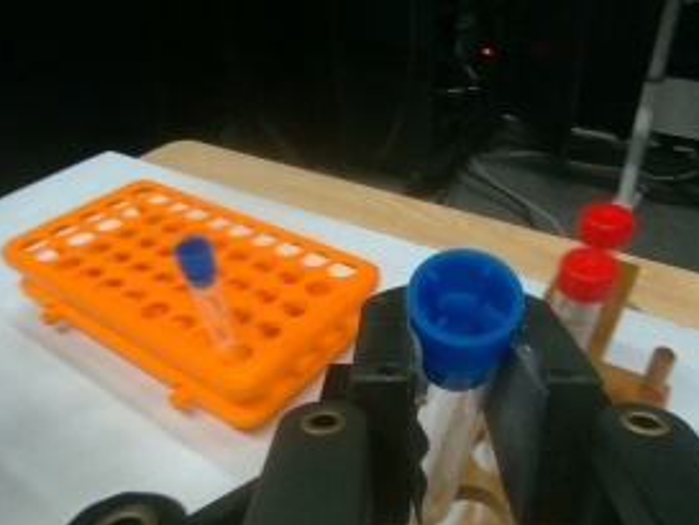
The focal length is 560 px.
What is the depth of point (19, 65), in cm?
107.6
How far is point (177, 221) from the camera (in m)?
0.398
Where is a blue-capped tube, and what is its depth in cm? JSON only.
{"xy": [195, 257], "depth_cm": 23.7}
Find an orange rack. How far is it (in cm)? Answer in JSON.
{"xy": [103, 282], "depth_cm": 34.3}
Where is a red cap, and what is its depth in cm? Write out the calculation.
Position in the image: (605, 224)
Edge pixels: (579, 225), (633, 225)
Size in pixels = 633 − 579 = 54 px
Actual size ≈ 2.0 cm
Depth = focal length × actual size ÷ size in pixels = 560 × 2.0 ÷ 54 = 20.7 cm
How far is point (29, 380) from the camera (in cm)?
34.5
